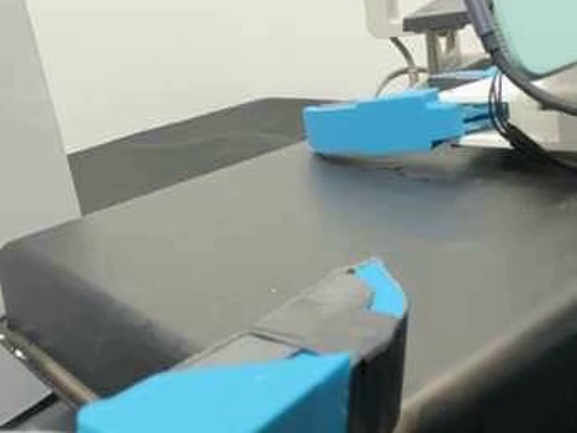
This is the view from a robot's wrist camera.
- I'd like the distance from the camera to the spot at pixel [306, 42].
1) 722.0 centimeters
2) 117.8 centimeters
3) 394.5 centimeters
4) 215.6 centimeters
- 2
- what is distance of the spot at pixel [190, 9] to the camera
1) 46.5 centimeters
2) 74.7 centimeters
3) 120.0 centimeters
- 3
- How far away does the spot at pixel [502, 415] sit from the point where this was shot?
1) 17.0 centimeters
2) 25.6 centimeters
- 1
- the camera and the spot at pixel [453, 401] less than 30 centimeters apart?
1) Yes
2) No
- 1
- Can you tell if the spot at pixel [88, 84] is more than 80 centimeters away from the camera?
1) Yes
2) No
- 1
- Measure how far the spot at pixel [88, 84] and the spot at pixel [502, 415] are from each other.
1) 203.8 centimeters
2) 103.5 centimeters
- 2
